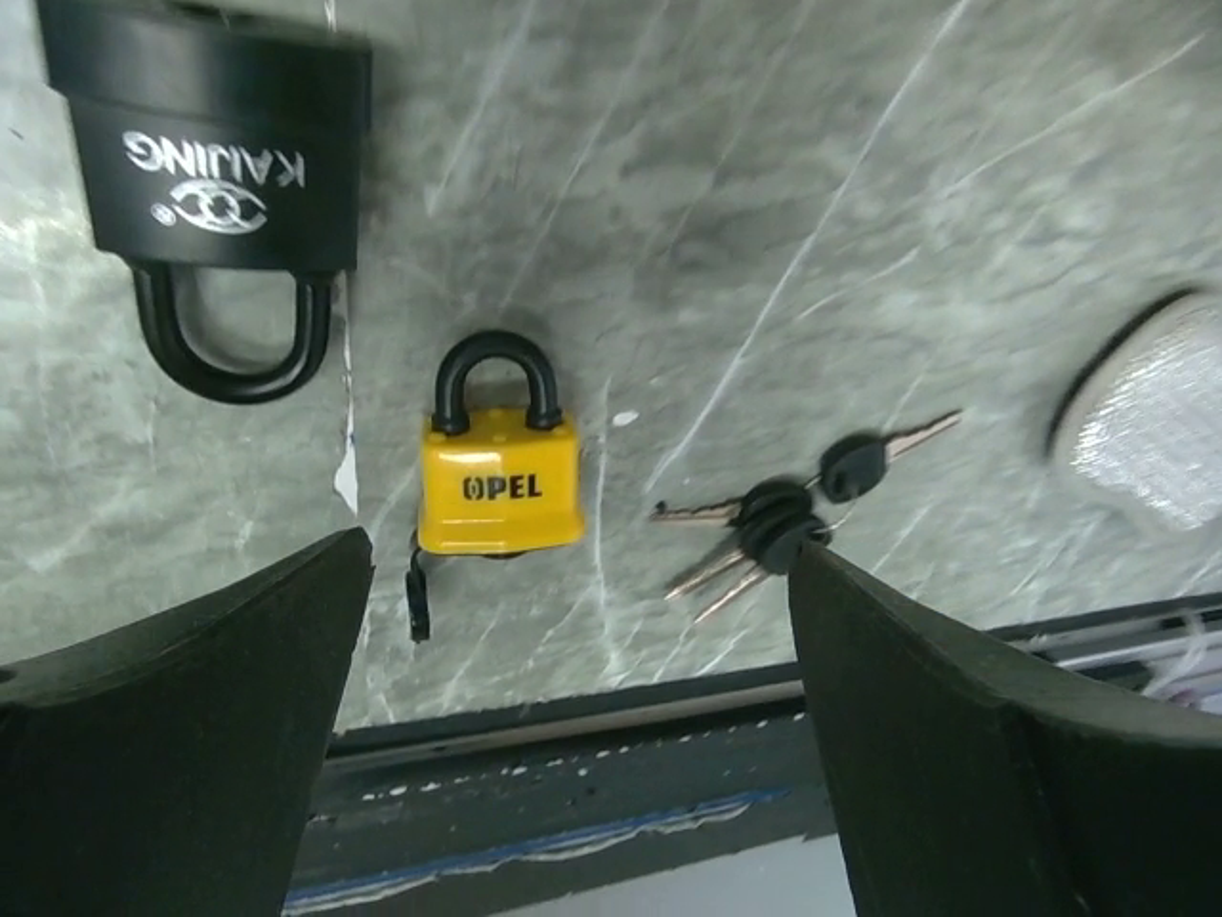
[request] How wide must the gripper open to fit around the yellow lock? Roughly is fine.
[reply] 4 centimeters.
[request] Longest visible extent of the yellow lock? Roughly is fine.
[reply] 6 centimeters.
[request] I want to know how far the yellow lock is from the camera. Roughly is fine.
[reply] 21 centimeters.
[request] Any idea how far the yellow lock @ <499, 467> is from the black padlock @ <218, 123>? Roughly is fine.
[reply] 10 centimeters.
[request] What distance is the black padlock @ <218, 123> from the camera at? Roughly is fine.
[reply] 14 centimeters.
